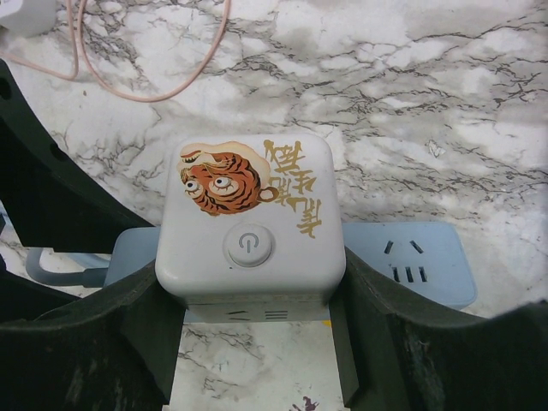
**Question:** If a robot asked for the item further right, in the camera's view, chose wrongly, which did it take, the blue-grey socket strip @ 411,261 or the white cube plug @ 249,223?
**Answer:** the white cube plug

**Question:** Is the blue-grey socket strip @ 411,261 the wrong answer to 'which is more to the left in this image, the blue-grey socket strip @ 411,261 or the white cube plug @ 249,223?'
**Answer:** yes

